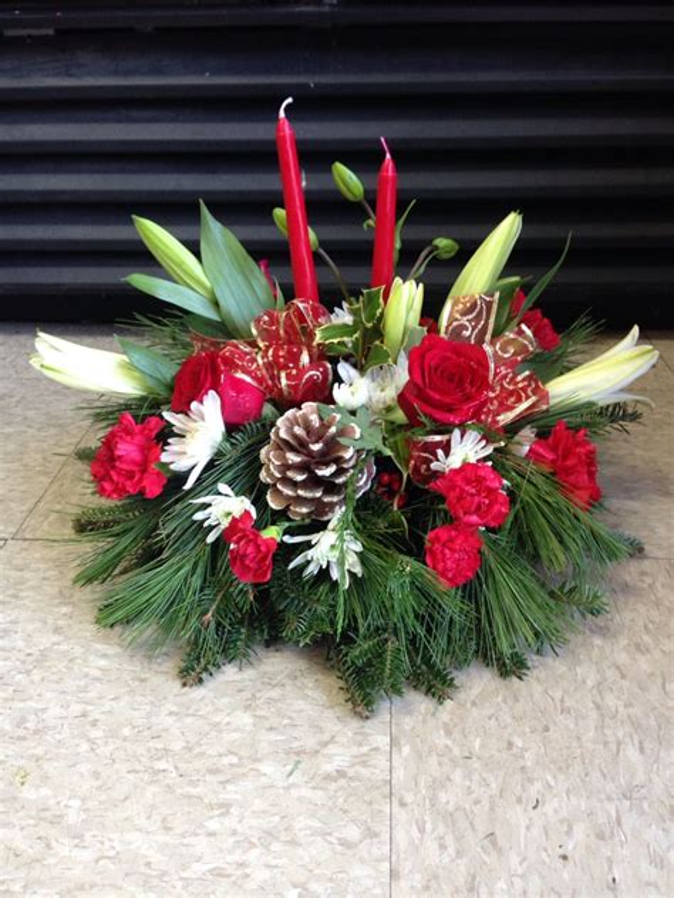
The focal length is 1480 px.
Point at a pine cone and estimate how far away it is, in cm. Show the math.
Position in the image: (310, 463)
Edges: (307, 402), (314, 517)
Apparent span = sqrt((314 - 307)^2 + (517 - 402)^2) = 115 px
Physical span: about 7.4 cm
Distance = focal length * physical span / apparent span = 1480 * 7.4 / 115 = 95.2 cm
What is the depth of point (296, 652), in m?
1.015
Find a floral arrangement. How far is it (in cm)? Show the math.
Position in the image: (347, 458)
Edges: (31, 360), (599, 488)
Apparent span = sqrt((599 - 31)^2 + (488 - 360)^2) = 582 px
Physical span: about 39.2 cm
Distance = focal length * physical span / apparent span = 1480 * 39.2 / 582 = 99.7 cm
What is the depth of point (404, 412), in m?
0.990
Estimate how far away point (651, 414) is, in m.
1.378
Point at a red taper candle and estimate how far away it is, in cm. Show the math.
Position in the image: (295, 211)
Edges: (283, 101), (307, 299)
Apparent span = sqrt((307 - 283)^2 + (299 - 101)^2) = 199 px
Physical span: about 13.9 cm
Distance = focal length * physical span / apparent span = 1480 * 13.9 / 199 = 103.4 cm
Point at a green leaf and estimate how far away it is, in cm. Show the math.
Position in the image: (233, 277)
Edges: (202, 202), (249, 336)
Apparent span = sqrt((249 - 202)^2 + (336 - 202)^2) = 142 px
Physical span: about 10.1 cm
Distance = focal length * physical span / apparent span = 1480 * 10.1 / 142 = 105.3 cm
